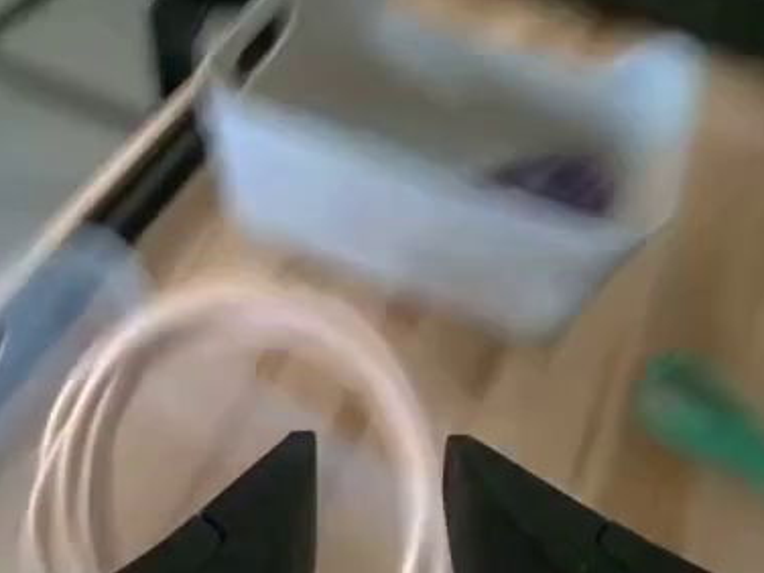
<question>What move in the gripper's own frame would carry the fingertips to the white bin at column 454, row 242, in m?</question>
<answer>right 0.041, up 0.009, forward 0.172</answer>
